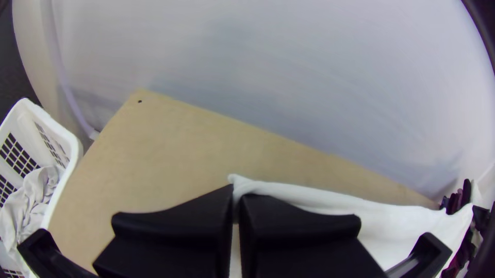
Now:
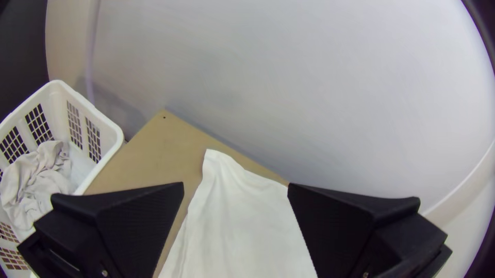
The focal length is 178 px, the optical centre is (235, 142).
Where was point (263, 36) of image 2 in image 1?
out of view
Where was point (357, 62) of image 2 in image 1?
out of view
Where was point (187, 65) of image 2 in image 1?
[157, 9]
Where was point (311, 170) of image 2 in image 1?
[387, 142]
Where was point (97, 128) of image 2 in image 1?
[60, 144]
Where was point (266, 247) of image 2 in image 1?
out of view
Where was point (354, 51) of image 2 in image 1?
out of view
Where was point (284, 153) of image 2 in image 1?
[350, 121]
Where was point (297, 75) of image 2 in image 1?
out of view
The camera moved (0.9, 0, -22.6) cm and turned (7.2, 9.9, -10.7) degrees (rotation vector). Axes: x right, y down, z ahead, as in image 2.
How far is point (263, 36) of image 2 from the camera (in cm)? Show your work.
Same point in image 1: out of view, so can't triangulate
Depth by eye ≈ 33.8 cm
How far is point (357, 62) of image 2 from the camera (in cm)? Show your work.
Same point in image 1: out of view, so can't triangulate
Depth by eye ≈ 30.6 cm
